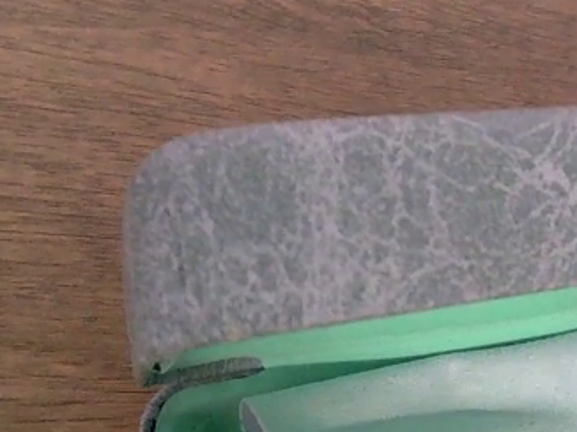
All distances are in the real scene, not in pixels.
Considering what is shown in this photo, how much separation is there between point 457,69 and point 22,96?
95mm

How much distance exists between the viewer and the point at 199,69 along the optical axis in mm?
153

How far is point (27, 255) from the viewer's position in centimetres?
13.3

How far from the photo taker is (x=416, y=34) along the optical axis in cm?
16.7

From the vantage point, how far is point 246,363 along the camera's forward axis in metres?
0.112

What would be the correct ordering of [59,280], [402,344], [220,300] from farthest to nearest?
[59,280]
[402,344]
[220,300]

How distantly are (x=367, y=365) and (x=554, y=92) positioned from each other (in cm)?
9.4

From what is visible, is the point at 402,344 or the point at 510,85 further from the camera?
the point at 510,85

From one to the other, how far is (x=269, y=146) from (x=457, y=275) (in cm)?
1.8

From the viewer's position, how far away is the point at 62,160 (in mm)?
140

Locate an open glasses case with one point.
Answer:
(494, 229)

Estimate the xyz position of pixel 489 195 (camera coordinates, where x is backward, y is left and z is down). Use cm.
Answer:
(-5.6, -1.6, -0.2)

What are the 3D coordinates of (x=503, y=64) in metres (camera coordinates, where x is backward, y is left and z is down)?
(-0.169, -0.052, -0.037)

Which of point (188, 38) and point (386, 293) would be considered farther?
point (188, 38)

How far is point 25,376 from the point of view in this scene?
4.91 inches

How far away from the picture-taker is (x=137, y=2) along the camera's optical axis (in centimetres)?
15.6

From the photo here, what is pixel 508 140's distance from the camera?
5.8cm
